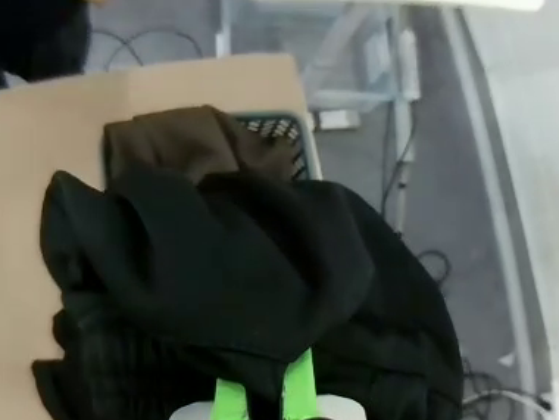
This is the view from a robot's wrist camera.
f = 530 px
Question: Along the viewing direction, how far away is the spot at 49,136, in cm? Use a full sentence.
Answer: The distance between the lens and the spot at 49,136 is 64.2 cm.

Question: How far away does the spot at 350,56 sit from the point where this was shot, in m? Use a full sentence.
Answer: The spot at 350,56 sits 1.810 m from the camera.

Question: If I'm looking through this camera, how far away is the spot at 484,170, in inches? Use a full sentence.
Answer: Seen from the camera, the spot at 484,170 lies at a depth of 72.2 in.

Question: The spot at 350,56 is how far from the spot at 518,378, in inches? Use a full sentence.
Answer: As the crow flies, the spot at 518,378 to the spot at 350,56 is 50.1 in.

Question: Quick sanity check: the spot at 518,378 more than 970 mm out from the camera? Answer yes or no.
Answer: yes

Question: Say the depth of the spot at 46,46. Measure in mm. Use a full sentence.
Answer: Relative to the camera, the spot at 46,46 sits at a depth of 800 mm.

